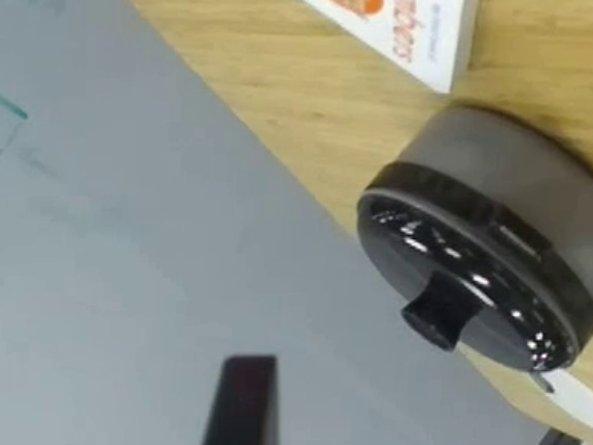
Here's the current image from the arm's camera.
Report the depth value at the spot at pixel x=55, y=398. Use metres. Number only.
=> 1.266
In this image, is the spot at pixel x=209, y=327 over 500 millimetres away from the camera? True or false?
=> True
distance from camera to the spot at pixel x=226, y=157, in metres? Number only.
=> 1.328
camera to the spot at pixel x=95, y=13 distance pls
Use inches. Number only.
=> 50.0
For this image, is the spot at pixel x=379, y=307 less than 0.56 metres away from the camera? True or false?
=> False
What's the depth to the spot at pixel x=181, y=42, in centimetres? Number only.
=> 74.7
